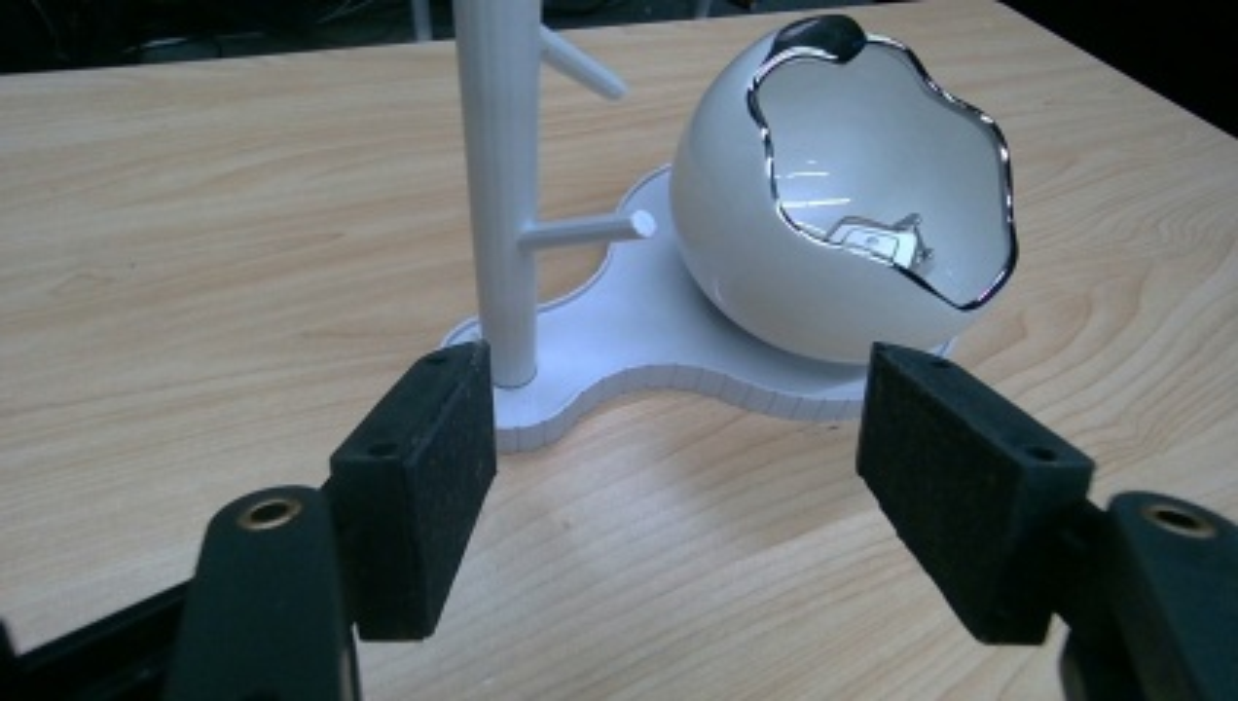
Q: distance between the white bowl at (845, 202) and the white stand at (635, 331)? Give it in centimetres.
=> 11.1 cm.
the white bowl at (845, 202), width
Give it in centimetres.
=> 12.0 cm.
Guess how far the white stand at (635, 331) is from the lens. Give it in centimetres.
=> 26.2 cm.
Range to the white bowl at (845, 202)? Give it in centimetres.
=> 28.0 cm.
